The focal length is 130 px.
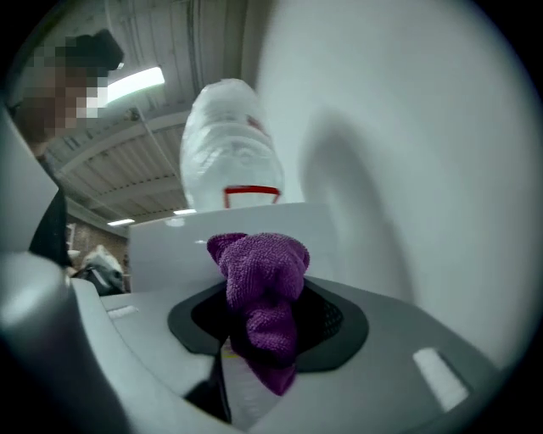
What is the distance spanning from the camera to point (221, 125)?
0.245 m

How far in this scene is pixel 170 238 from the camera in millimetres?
127

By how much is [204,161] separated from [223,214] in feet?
0.493

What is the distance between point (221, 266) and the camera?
76 millimetres

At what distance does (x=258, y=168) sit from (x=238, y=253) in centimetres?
21.4

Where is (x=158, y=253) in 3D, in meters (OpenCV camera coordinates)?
(-0.131, 0.045, 0.119)

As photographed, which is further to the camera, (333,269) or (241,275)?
(333,269)

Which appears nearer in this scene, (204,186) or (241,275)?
(241,275)

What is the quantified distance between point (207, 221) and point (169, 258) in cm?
6.3

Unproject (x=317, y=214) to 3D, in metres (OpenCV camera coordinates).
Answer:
(0.071, -0.001, 0.183)

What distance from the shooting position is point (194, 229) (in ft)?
0.453

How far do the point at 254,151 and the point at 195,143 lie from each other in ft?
0.468

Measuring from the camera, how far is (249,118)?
29.5 centimetres

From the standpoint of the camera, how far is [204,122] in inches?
9.96

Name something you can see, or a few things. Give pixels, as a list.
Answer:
- strip light (137, 83)

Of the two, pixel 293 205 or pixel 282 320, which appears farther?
pixel 293 205

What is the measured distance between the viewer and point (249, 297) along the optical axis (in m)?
0.063

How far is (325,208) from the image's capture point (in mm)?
190
